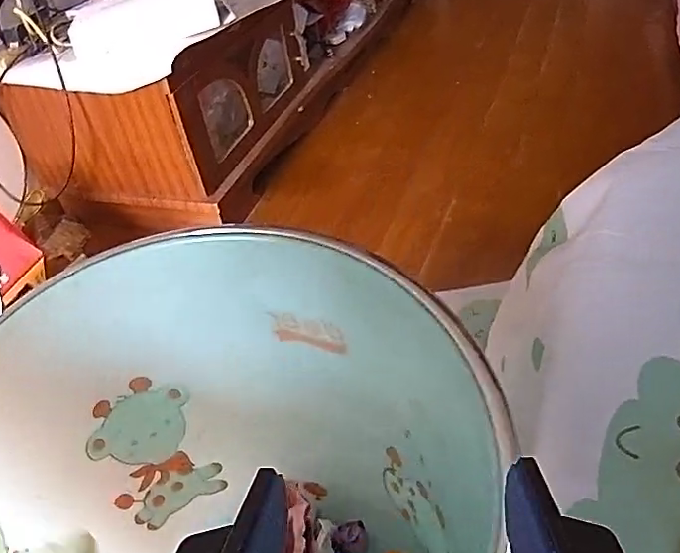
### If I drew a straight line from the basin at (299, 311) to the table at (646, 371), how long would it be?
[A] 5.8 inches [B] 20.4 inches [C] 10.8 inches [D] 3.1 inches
[A] 5.8 inches

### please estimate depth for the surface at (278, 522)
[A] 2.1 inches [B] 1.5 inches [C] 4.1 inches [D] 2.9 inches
[C] 4.1 inches

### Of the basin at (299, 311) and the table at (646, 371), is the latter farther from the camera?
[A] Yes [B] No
[B] No

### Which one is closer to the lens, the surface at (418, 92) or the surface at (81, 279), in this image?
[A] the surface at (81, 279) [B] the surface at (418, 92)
[A] the surface at (81, 279)

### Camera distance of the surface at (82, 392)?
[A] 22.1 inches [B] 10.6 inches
[B] 10.6 inches

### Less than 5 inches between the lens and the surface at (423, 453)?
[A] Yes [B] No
[B] No

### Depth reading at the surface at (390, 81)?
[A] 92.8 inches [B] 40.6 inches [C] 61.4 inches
[C] 61.4 inches

